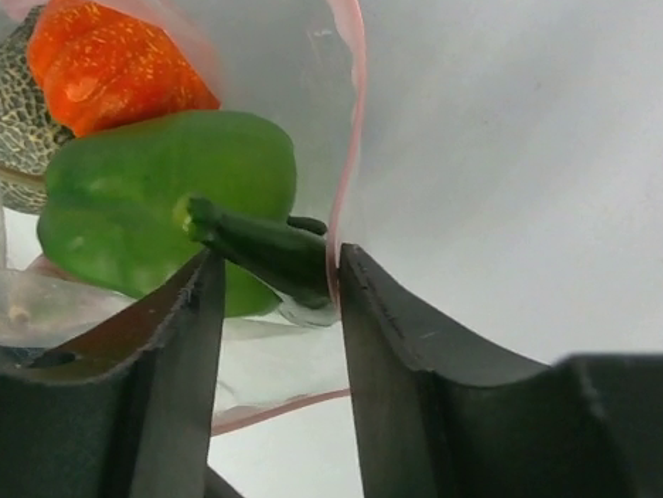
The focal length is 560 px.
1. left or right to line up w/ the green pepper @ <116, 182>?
Left
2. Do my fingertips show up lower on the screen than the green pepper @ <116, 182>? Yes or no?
Yes
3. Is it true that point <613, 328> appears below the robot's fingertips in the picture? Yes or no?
Yes
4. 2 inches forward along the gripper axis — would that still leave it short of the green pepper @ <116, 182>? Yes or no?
No
